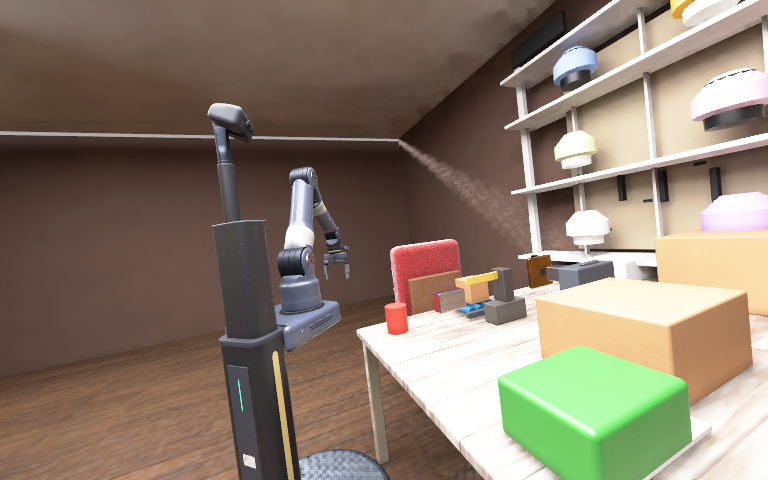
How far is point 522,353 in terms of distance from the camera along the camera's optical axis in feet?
3.295

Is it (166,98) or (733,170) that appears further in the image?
(166,98)

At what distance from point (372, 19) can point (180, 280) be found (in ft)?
13.849

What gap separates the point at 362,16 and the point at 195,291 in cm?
419.7

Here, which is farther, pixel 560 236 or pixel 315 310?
pixel 560 236

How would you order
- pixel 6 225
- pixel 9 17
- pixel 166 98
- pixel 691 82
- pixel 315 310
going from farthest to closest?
1. pixel 6 225
2. pixel 166 98
3. pixel 9 17
4. pixel 691 82
5. pixel 315 310

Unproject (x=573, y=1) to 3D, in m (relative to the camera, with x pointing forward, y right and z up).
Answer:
(2.165, 1.515, 1.906)

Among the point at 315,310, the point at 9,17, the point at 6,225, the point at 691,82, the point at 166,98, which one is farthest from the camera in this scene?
the point at 6,225

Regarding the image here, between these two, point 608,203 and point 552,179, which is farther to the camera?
point 552,179

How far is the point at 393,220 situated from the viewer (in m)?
5.333

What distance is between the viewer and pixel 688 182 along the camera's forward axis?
1.628m

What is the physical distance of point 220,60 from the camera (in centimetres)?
253.1

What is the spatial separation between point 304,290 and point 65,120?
449.9cm

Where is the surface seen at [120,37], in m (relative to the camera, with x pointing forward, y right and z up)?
(2.141, -2.083, 1.601)

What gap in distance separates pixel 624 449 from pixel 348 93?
3.743m

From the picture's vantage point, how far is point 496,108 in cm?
299.6

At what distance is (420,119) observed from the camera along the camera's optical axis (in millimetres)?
4450

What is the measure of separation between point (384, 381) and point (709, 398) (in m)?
1.928

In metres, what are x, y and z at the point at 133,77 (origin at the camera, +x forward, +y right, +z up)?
(2.623, -2.426, 1.574)

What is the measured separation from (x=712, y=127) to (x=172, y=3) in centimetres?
334.9

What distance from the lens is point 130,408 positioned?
2.289 metres

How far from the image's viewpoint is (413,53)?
275.7 cm

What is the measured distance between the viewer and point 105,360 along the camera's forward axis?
3.516 metres
